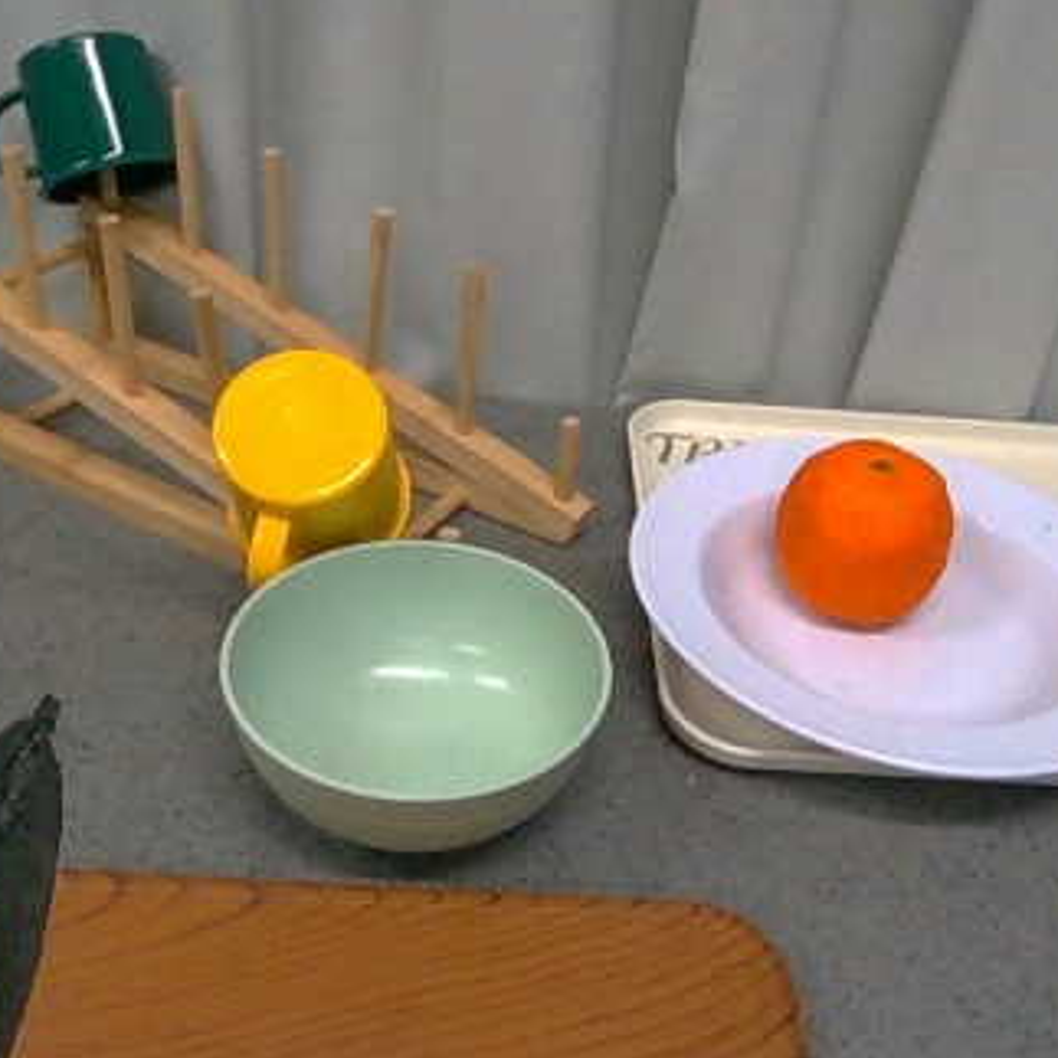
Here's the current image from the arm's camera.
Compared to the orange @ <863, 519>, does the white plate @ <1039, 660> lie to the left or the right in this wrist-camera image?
right
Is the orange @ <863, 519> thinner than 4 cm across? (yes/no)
No
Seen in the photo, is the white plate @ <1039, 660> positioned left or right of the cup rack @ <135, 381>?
right
